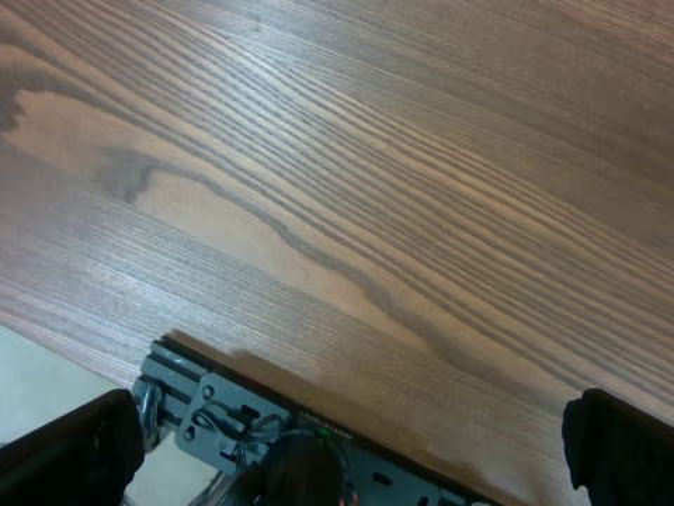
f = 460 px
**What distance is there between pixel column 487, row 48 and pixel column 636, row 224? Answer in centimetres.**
Somewhere around 16.9 centimetres.

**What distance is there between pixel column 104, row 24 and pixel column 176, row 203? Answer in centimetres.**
Somewhere around 15.2 centimetres.

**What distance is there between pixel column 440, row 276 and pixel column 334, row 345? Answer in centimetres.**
Somewhere around 9.8 centimetres.

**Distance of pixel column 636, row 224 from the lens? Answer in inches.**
Pixel column 636, row 224 sits about 12.6 inches away.

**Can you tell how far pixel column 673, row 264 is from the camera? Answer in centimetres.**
It's about 31.9 centimetres away.

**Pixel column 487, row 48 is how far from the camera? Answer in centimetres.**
Depth: 32.8 centimetres.

